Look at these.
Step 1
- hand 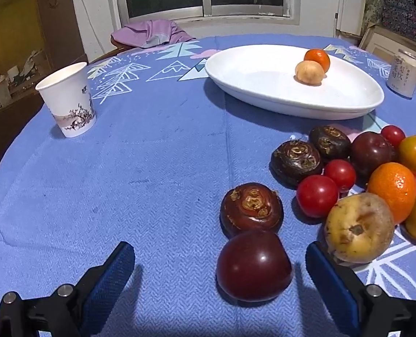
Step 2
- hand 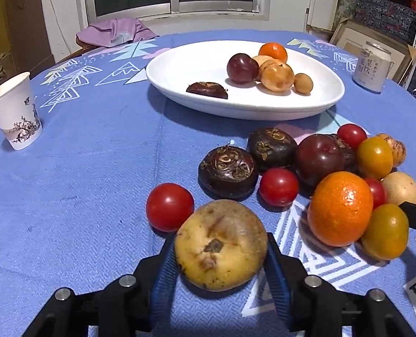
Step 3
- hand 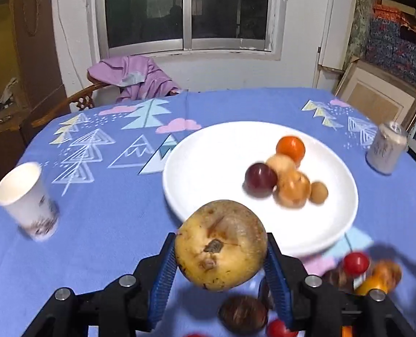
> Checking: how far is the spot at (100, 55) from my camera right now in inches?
Estimated at 46.8in.
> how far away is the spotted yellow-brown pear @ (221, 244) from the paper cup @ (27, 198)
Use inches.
Best guess: 9.0in.
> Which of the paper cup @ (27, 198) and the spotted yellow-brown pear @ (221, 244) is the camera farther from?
It would be the paper cup.
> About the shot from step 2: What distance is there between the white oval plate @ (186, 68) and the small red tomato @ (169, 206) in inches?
The distance is about 10.1in.
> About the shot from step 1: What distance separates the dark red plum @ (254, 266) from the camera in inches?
Its depth is about 3.7in.
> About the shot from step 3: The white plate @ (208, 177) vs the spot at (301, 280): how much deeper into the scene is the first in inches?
Something like 9.4in.
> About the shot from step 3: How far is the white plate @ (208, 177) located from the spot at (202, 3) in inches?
Straight line: 51.6in.
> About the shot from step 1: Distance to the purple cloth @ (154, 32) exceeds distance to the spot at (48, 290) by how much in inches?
Roughly 32.1in.
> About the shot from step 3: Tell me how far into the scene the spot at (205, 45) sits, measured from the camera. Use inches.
The spot at (205, 45) sits about 50.3in away.
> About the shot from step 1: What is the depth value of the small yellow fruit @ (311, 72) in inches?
Somewhere near 10.8in.
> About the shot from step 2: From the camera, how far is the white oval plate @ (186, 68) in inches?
Roughly 12.3in from the viewpoint.
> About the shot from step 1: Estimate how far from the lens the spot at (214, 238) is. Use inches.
Looks like 5.6in.
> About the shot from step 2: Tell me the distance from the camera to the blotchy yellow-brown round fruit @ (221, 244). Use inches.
Somewhere near 3.7in.
